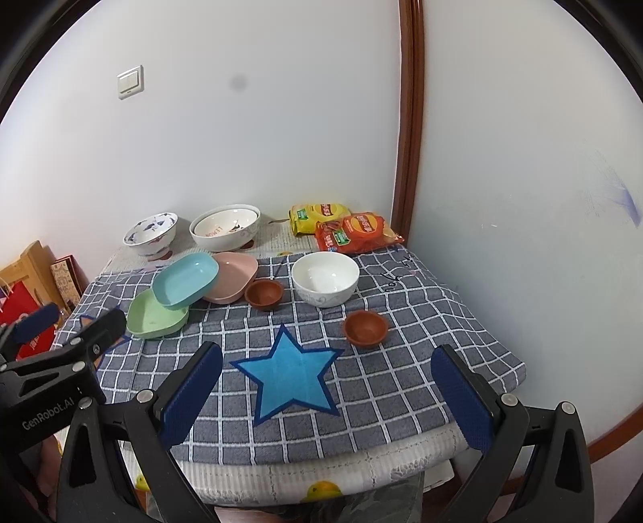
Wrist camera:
**When you look at this photo, can you tell me which of the two, pixel 216,77 or pixel 504,166, is positioned farther away from the camera that took it?**
pixel 216,77

**Guess how far pixel 494,268 is from the lens. Use centimeters. Leave out the unit.**
44.6

**Could you work out the distance between pixel 302,295 and pixel 352,141? Use centimeters. Leave out the unit.**
49.6

**Please report the distance between the lens and pixel 352,141. Use centimeters. Leave out the unit.**
65.0

**How far off is pixel 302,295 from whoever took this picture? Use centimeters. Leave out the unit.**
42.2

**What is the depth value of pixel 484,302? Use centimeters. Leave out the unit.**
48.6

**Estimate the distance from the camera to pixel 445,415. Use centimeters. Leave out the unit.**
26.8

**Could you work out the distance between pixel 216,77 and pixel 445,415? Use centimeters. Leave out the unit.**
86.1

